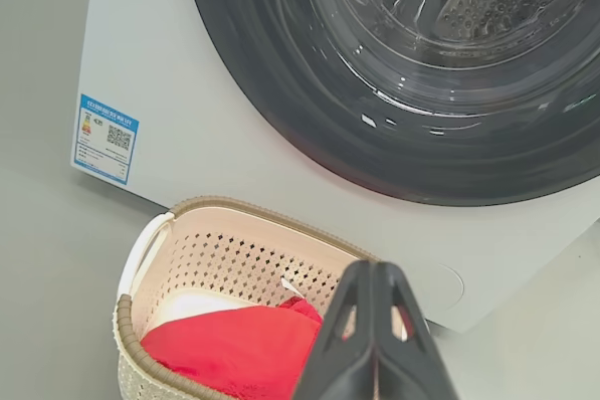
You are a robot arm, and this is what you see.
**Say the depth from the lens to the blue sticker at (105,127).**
about 20.9 in

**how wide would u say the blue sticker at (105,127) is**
about 2.6 in

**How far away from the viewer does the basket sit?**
about 20.8 in

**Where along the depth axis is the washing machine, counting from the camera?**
about 18.3 in

